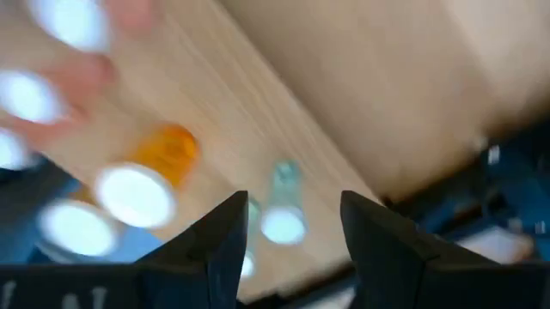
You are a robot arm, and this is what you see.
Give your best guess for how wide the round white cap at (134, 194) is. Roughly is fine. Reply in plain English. Approximately 2 inches.
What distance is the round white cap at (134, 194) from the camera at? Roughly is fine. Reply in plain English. Roughly 7 inches.
